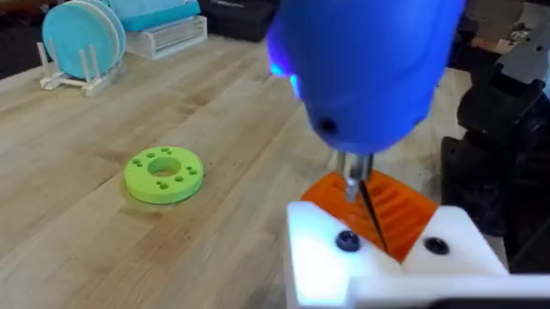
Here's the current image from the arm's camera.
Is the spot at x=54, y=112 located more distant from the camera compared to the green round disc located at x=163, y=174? yes
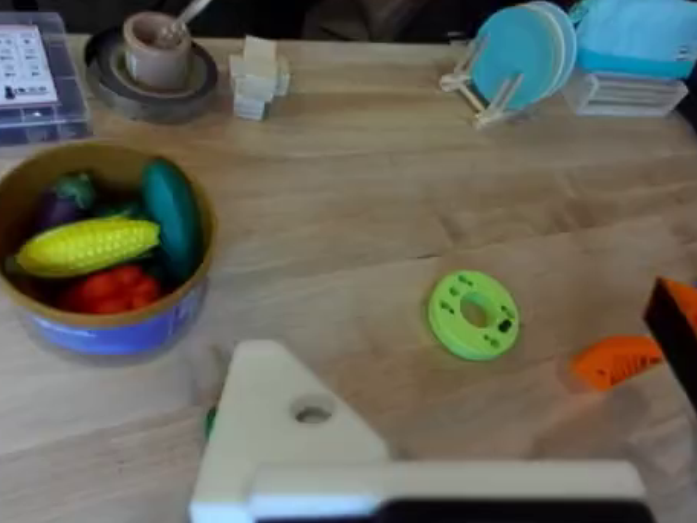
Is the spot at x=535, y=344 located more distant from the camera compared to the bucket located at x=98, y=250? yes
